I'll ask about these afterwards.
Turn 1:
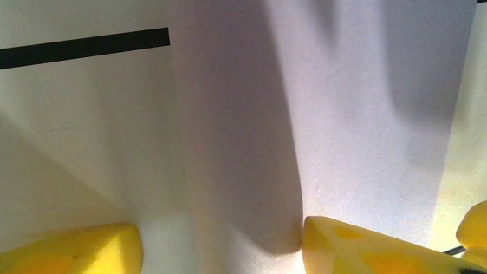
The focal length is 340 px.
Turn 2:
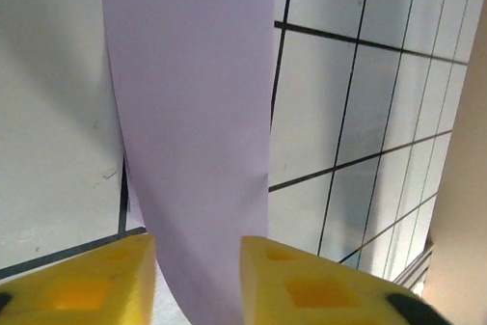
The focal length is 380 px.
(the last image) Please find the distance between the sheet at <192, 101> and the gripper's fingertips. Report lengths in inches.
About 4in from the sheet at <192, 101>.
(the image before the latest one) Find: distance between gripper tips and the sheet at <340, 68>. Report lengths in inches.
It measures 2in.
